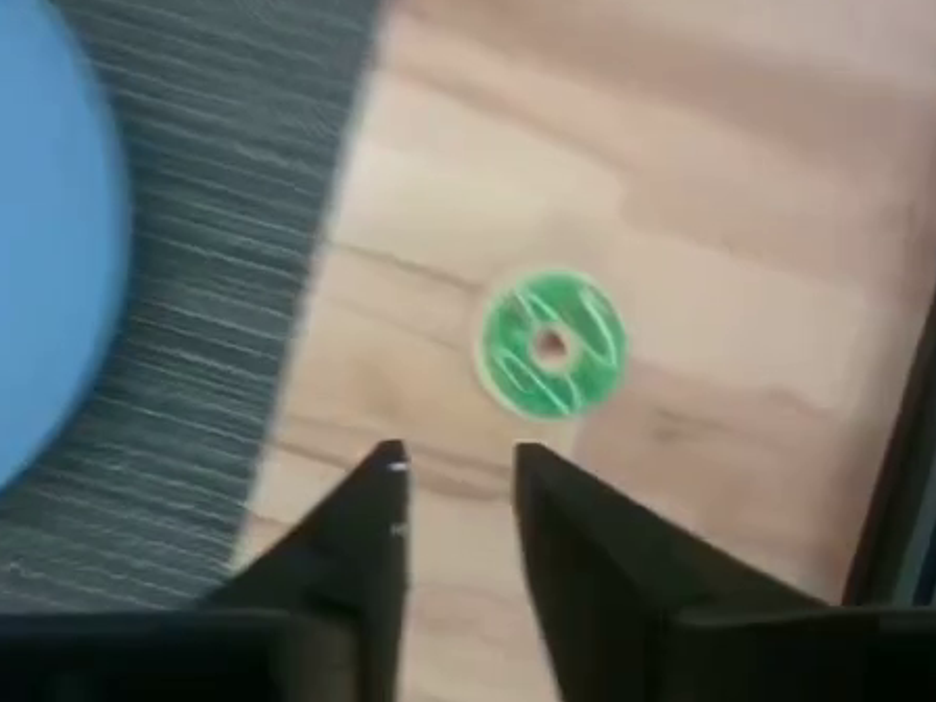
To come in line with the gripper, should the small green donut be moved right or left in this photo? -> left
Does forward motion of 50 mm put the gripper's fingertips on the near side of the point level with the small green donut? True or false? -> True
